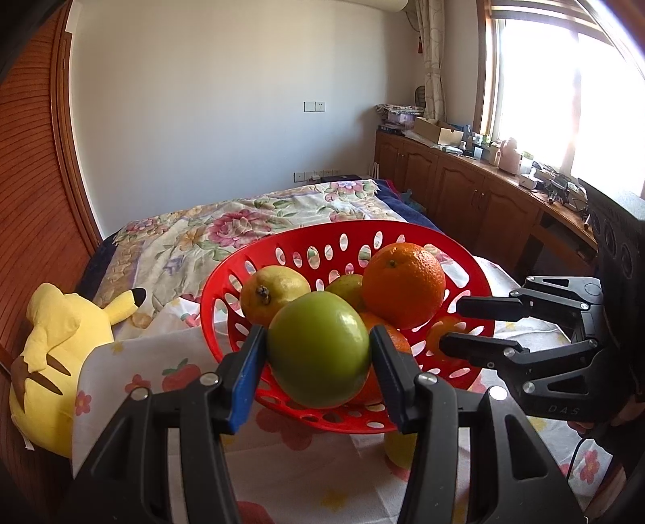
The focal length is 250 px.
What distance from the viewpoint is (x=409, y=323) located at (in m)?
0.20

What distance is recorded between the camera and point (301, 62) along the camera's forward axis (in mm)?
1383

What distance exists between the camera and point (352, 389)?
0.327ft

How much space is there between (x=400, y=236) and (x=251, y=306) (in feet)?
0.62

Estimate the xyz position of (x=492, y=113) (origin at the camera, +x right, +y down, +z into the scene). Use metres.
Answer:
(1.295, -1.161, 1.263)

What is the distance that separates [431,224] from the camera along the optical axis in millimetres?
1071

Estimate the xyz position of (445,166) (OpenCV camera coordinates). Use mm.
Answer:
(821, -667, 1390)

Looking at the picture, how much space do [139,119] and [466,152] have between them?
7.680ft

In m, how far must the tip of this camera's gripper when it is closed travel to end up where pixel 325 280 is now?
0.17

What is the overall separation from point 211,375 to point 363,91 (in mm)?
2237

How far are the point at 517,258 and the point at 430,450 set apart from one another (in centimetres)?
145.8

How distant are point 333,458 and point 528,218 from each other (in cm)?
136.8

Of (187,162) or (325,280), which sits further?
(187,162)

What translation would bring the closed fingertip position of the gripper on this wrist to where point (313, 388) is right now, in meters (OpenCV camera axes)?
(-0.003, 0.016, -0.035)

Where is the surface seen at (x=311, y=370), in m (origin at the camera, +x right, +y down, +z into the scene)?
(-0.004, 0.042, 0.095)

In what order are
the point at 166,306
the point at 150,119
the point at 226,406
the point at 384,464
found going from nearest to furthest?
the point at 226,406 → the point at 384,464 → the point at 166,306 → the point at 150,119

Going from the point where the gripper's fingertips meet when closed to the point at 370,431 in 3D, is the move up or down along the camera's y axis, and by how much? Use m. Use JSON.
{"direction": "down", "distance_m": 0.054}

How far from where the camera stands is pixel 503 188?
102.9 cm

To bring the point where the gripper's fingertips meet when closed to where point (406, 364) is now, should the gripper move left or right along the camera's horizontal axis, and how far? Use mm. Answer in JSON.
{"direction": "right", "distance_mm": 33}

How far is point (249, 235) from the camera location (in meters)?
0.95

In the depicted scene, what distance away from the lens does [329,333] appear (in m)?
0.10

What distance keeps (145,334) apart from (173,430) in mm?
410

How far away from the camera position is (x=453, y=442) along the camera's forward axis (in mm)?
46

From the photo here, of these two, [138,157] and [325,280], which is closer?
[325,280]

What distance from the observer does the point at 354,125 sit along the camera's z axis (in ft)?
6.12

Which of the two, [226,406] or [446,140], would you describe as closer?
[226,406]

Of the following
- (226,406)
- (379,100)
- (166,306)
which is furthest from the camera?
(379,100)
